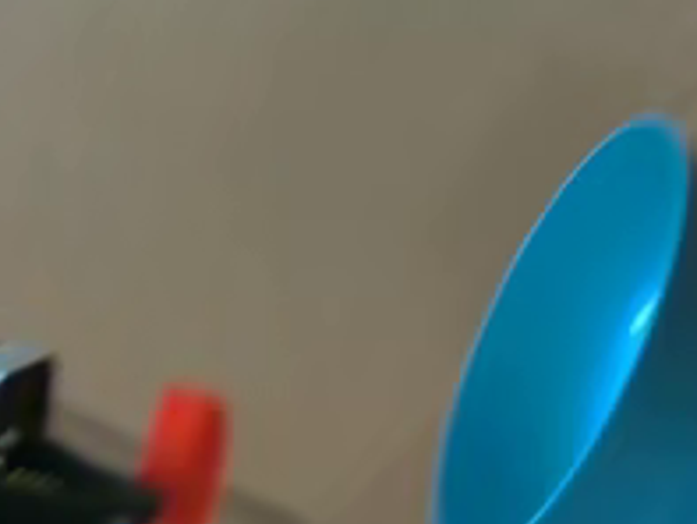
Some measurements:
Of the two, the point at (468,447) and the point at (1,90), which is closest to the camera?
Answer:
The point at (468,447).
Does the gap between the lens and the point at (76,352) exceed 50cm? Answer yes or no.
Answer:
Yes.
Is the point at (560,331) located more distant from the camera compared to the point at (341,235)? Answer yes or no.
Answer:
No.
What is the depth value of the point at (532,306), in cm?
Answer:
48.0cm.
